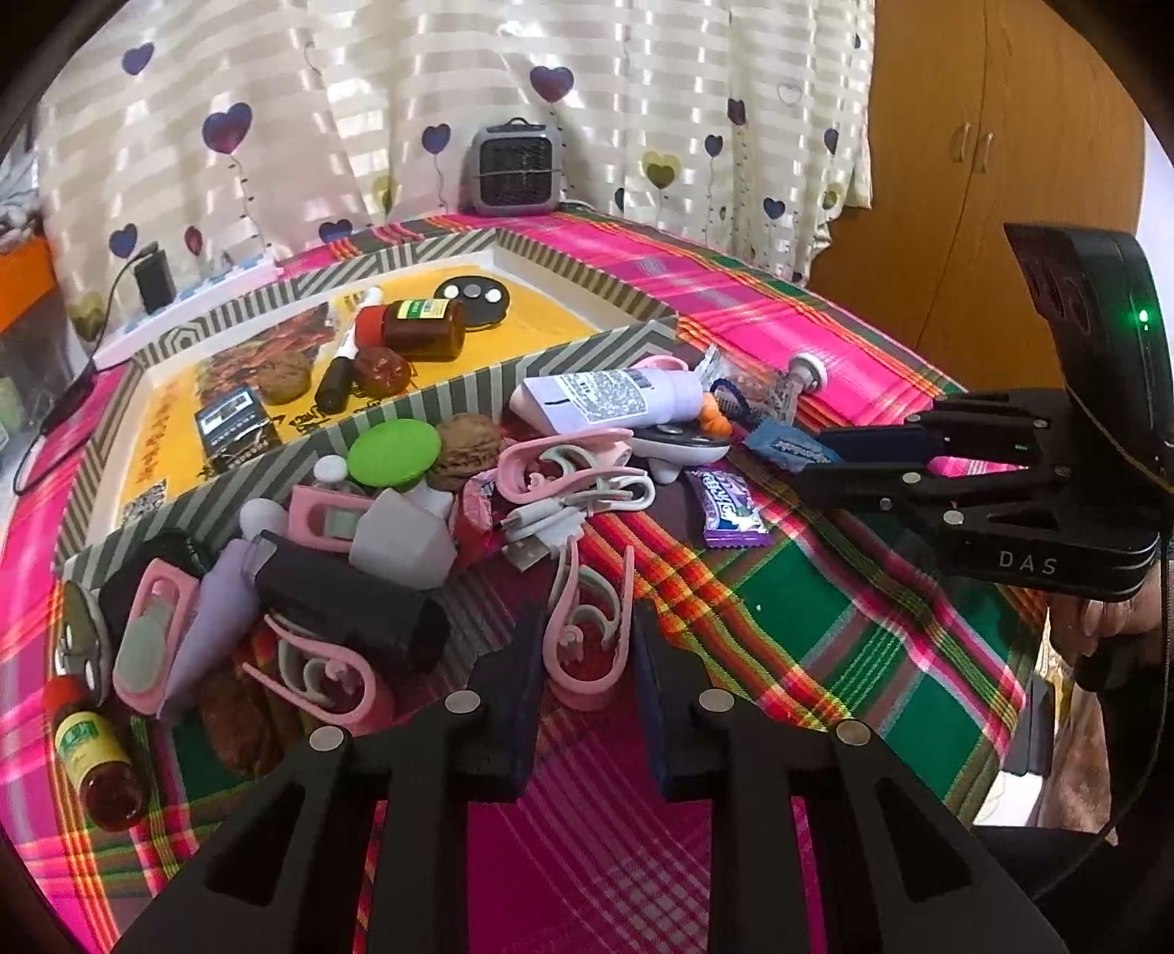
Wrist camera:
Q1. If the left and right halves of the photo were swapped, would the part of the plaid cloth located at (837, 621) end up in the right half?
A1. no

Q2. Moving the grey heater located at (515, 160) and the pink clip located at (605, 445) only sideways so that one eclipses the other as seen from the camera, which gets eclipsed, the pink clip located at (605, 445) or the grey heater located at (515, 160)?
A2. the grey heater

Q3. Would a student be correct in claiming the camera is closer to the grey heater located at (515, 160) than to the pink clip located at (605, 445)?
A3. no

Q4. With columns numbered from the left edge, is the column shift that would bring the plaid cloth located at (837, 621) to the centre positive or negative?
A4. negative

